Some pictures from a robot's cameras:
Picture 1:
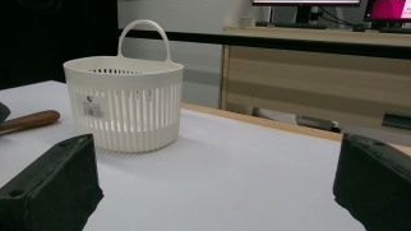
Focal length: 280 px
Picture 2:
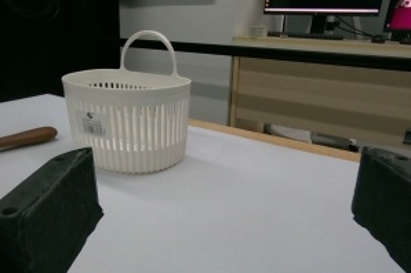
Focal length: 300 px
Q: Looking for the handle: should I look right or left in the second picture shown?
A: left
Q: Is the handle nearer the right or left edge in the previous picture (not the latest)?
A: left
